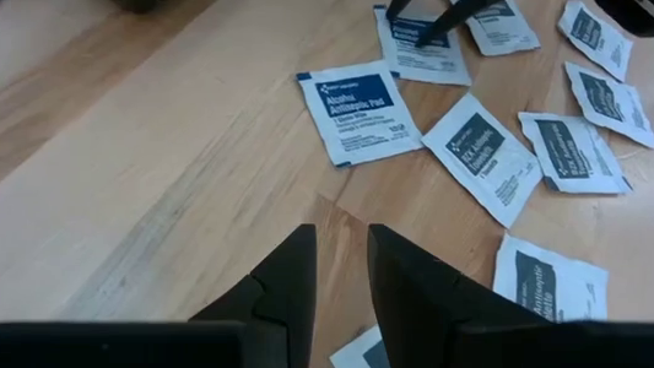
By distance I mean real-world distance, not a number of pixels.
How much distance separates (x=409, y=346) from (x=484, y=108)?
0.554ft

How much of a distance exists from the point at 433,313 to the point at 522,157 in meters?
0.167

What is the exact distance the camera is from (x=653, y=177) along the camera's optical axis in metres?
0.237

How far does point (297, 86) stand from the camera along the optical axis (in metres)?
0.181

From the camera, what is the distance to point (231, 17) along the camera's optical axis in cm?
18.5

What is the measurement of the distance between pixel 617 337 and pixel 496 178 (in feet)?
0.554

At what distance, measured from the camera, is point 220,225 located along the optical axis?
143 mm

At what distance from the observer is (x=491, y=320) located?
0.196ft

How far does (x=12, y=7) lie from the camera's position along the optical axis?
0.151 m

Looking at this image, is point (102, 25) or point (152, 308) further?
point (102, 25)

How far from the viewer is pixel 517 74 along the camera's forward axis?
0.778ft

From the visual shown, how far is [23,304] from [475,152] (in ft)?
0.625

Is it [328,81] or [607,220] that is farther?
[607,220]

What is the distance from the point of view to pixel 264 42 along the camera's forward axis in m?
0.186

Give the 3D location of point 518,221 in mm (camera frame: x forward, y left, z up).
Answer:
(189, -89, -17)

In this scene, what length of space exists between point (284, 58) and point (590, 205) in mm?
173

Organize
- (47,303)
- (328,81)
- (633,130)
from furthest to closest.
(633,130), (328,81), (47,303)

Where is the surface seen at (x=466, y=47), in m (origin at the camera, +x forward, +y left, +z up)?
(0.233, -0.081, 0.080)

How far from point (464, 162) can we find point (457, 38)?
8.5 centimetres

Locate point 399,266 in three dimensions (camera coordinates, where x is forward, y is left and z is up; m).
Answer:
(0.081, -0.014, -0.017)

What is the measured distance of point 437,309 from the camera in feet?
0.212

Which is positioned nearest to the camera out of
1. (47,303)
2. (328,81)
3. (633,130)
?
(47,303)

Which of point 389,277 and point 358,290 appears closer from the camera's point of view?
point 389,277
